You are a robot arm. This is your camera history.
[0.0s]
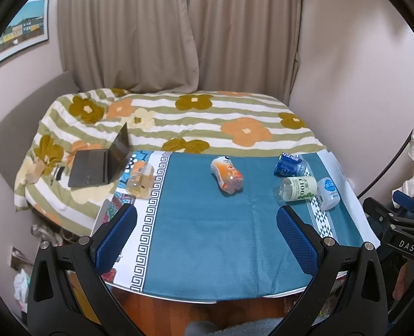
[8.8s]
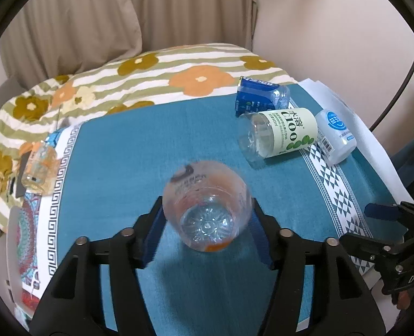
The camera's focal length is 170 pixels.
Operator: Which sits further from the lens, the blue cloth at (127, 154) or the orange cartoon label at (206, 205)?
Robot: The blue cloth is deeper.
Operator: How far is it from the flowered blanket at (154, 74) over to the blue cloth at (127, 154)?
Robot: They're about 67.3 cm apart.
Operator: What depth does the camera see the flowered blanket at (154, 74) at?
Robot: Roughly 71.2 cm from the viewpoint.
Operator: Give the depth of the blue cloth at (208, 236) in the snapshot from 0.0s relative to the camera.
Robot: Estimated at 33.9 cm.
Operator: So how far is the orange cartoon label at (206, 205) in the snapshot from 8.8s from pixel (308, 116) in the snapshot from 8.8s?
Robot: Somewhere around 19.3 cm.
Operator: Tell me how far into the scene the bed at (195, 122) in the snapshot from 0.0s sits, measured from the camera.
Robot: Depth: 95.9 cm.
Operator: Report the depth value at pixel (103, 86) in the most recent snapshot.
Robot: Around 69.8 cm.
